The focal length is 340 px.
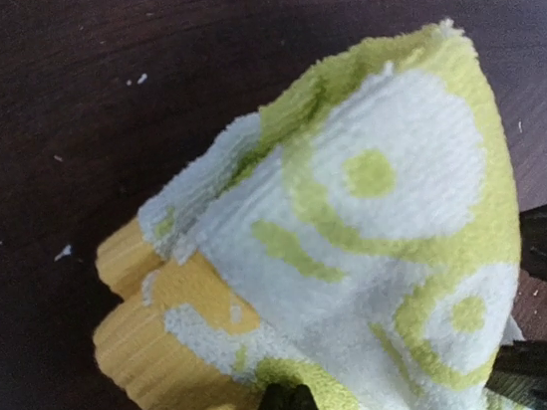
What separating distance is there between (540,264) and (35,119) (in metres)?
0.155

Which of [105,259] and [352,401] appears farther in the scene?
[352,401]

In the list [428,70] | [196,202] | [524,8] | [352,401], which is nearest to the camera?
[428,70]

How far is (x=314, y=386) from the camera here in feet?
0.281

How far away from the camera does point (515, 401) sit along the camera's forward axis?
0.063m

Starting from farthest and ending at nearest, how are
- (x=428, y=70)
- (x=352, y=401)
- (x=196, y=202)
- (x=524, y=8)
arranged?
(x=524, y=8)
(x=352, y=401)
(x=196, y=202)
(x=428, y=70)

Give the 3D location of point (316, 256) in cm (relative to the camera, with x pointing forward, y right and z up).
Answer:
(5.3, 0.7, -0.8)

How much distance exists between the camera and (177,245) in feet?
0.210

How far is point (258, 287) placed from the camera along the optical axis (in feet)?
0.201

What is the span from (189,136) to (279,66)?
34 mm

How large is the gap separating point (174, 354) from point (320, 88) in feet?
0.208

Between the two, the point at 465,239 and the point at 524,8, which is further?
the point at 524,8

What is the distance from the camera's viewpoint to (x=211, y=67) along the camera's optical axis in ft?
0.279

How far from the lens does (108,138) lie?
7.6 cm

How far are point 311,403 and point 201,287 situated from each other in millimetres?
43

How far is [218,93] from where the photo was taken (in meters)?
0.087

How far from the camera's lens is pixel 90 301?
76mm

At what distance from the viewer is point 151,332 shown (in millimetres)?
65

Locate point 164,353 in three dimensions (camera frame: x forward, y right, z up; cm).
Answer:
(6.6, -2.4, -3.2)

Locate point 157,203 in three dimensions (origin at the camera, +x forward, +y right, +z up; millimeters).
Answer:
(66, -24, 0)

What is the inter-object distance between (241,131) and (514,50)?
199 mm

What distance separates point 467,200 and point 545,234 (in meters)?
0.062

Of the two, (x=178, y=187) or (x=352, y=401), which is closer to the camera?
(x=178, y=187)
